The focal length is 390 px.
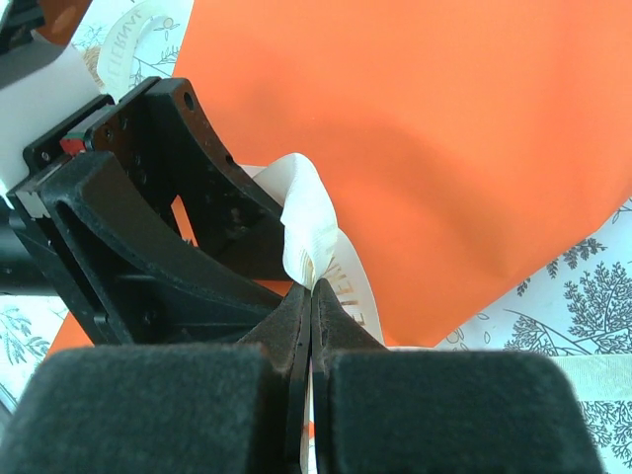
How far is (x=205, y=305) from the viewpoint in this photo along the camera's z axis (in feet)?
0.458

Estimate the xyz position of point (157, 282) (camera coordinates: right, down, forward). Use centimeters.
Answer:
(-5.5, 1.6, 13.3)

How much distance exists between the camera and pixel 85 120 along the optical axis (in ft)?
0.431

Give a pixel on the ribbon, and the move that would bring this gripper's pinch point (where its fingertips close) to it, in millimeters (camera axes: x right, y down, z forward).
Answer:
(306, 217), offset (-2, -26, -9)

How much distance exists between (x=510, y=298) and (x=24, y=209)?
23.7 cm

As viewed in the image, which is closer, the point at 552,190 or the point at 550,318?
the point at 552,190

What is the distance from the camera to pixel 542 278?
8.96 inches

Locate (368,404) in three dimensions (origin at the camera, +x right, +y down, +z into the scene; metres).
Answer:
(0.004, 0.014, 0.032)

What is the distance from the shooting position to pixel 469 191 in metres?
0.197

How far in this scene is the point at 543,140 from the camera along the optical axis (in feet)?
0.620

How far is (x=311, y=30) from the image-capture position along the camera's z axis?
9.00 inches

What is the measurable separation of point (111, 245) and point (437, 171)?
156 millimetres

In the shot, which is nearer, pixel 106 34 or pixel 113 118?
pixel 113 118

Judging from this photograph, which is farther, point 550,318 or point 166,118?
point 550,318

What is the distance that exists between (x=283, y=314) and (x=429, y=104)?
151 millimetres

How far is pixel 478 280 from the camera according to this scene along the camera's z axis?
193 millimetres

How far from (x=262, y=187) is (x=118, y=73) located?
23.1cm

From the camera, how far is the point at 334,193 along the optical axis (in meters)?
0.218
